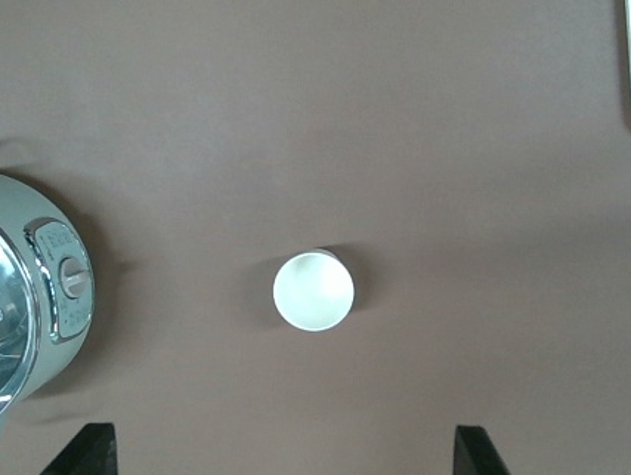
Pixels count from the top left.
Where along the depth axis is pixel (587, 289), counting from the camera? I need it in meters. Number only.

0.624

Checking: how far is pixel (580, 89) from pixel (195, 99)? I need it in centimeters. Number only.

40.4

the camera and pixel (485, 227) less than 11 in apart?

Nope

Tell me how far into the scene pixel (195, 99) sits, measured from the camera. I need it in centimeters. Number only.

61.1

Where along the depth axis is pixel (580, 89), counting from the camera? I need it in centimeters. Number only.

59.2

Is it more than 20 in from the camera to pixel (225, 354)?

Yep

